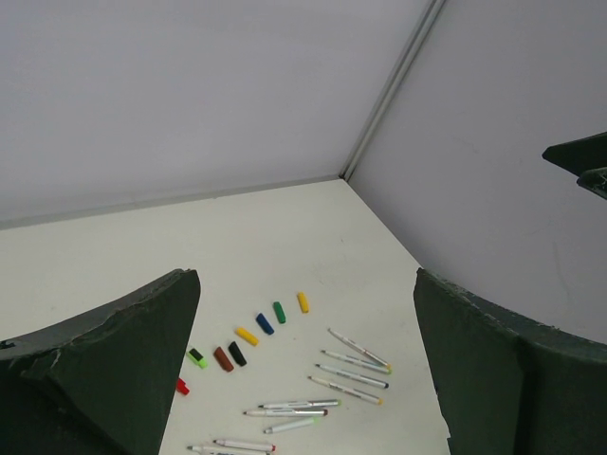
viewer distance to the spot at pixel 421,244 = 959 mm
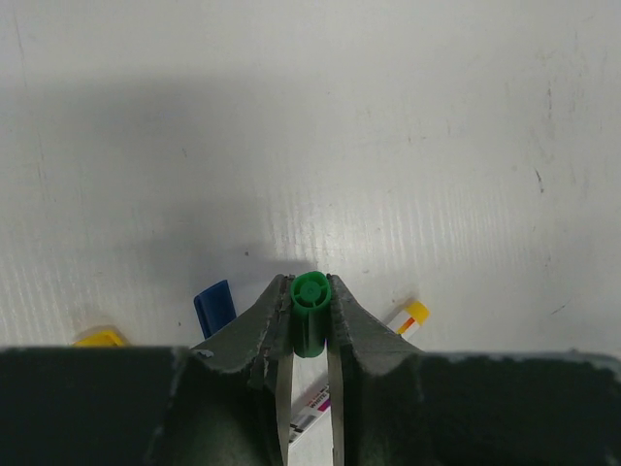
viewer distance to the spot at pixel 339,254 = 165 mm
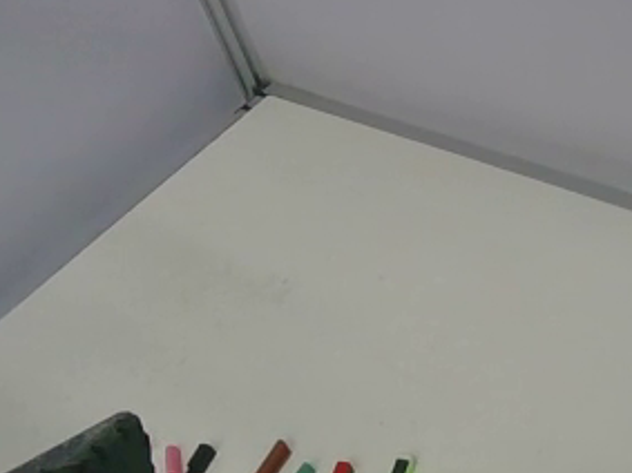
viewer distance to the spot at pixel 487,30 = 816 mm
